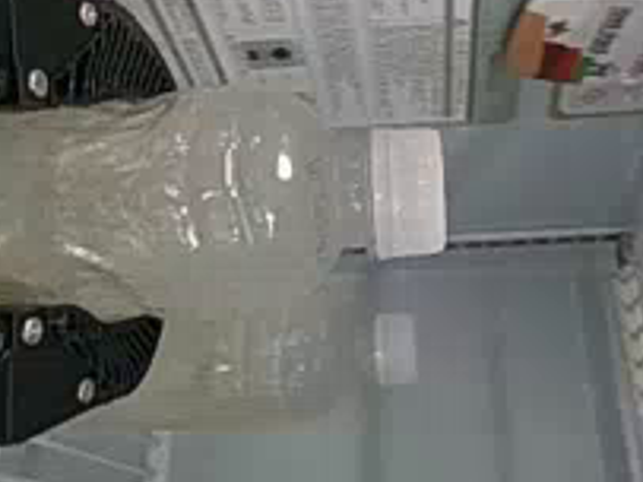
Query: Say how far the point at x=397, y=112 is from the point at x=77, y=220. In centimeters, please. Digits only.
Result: 18.5
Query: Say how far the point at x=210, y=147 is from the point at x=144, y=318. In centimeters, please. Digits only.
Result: 4.8
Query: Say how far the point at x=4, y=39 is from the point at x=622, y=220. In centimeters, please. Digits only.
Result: 35.0
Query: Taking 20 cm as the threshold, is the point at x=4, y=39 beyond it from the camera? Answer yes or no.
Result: No
